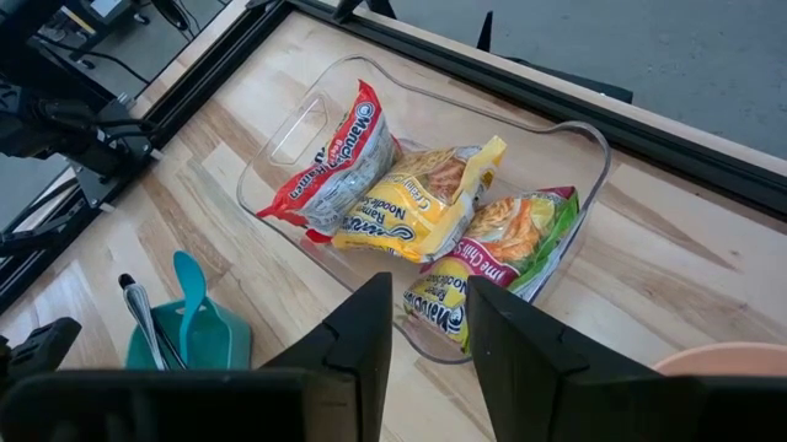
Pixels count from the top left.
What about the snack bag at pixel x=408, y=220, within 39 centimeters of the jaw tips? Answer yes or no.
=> Yes
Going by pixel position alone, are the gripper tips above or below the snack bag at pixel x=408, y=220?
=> Below
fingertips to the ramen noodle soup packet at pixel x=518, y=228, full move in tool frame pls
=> Right 6.6 centimeters, down 3.4 centimeters and forward 13.2 centimeters
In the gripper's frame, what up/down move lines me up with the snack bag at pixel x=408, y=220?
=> Down 4.5 centimeters
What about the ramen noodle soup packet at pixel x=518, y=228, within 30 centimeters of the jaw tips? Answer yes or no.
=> Yes
